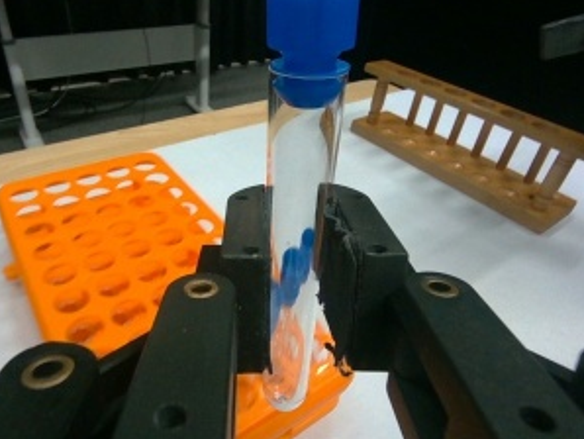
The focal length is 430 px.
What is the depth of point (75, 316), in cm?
21.4
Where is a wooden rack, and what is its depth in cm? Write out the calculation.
Position in the image: (528, 200)
Edge pixels: (454, 185), (488, 98)
Size in pixels = √((488 − 454)² + (185 − 98)²) = 93 px
Actual size ≈ 9.1 cm
Depth = focal length × actual size ÷ size in pixels = 430 × 9.1 ÷ 93 = 42.1 cm
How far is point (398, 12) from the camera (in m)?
1.353
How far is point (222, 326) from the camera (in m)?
0.063
